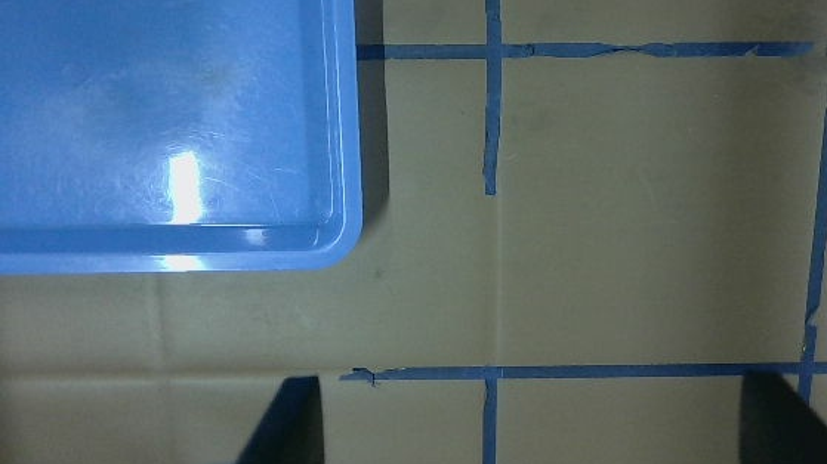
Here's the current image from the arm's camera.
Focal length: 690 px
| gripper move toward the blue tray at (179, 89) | left 216 mm, up 58 mm, forward 318 mm |
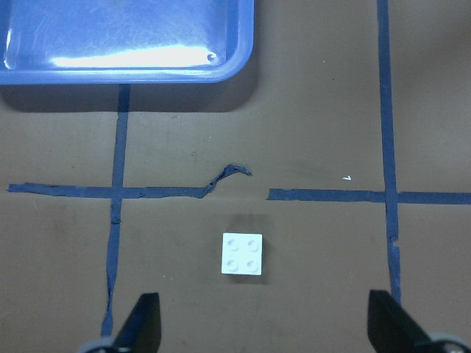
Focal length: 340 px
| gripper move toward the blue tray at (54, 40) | left 188 mm, up 169 mm, forward 188 mm |
